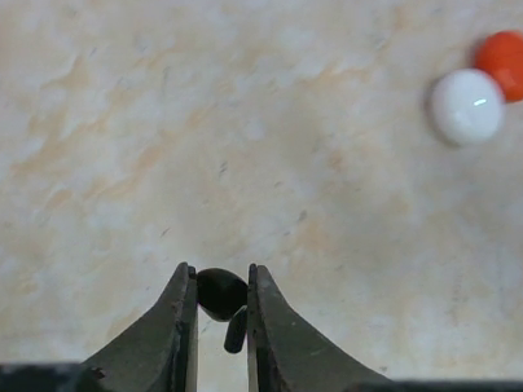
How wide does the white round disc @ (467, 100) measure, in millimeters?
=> 48mm
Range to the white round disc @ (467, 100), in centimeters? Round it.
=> 31cm
